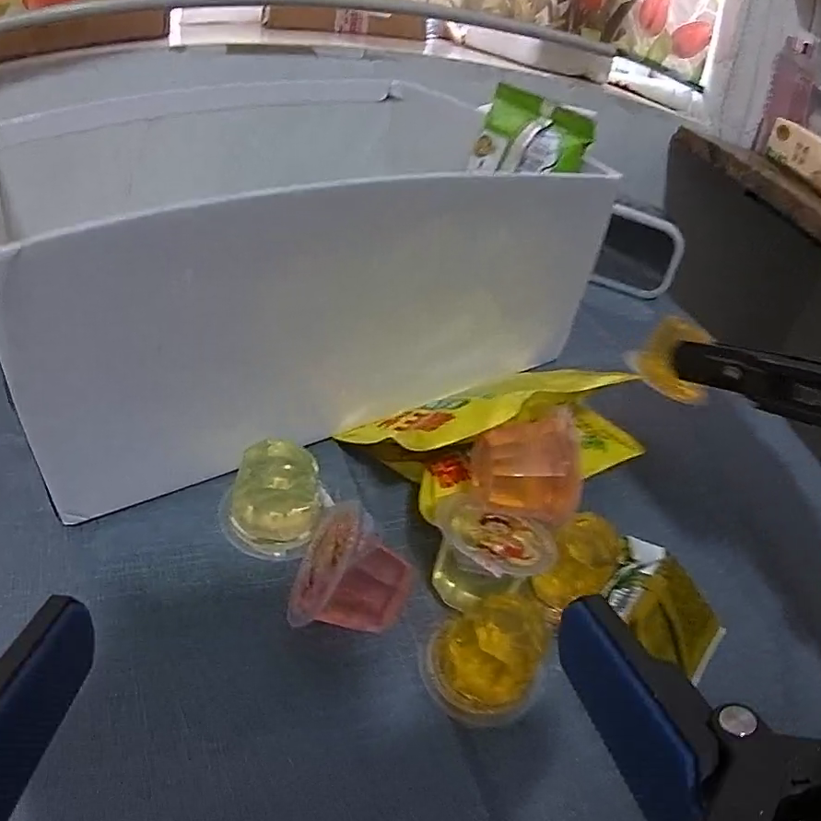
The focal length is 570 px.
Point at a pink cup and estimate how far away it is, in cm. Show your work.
Location: (352, 581)
Endpoints: (305, 556), (406, 596)
Span in the image = √((406 - 305)² + (596 - 556)²) = 109 px
True span ≈ 3.7 cm
Distance = focal length · true span / span in the image = 570 · 3.7 / 109 = 19.3 cm
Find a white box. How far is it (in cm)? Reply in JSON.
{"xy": [214, 270], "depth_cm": 16.8}
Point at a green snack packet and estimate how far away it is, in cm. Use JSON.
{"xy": [526, 133], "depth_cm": 26.5}
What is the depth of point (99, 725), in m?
0.16
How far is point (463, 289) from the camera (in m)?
0.23
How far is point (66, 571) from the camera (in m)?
0.20
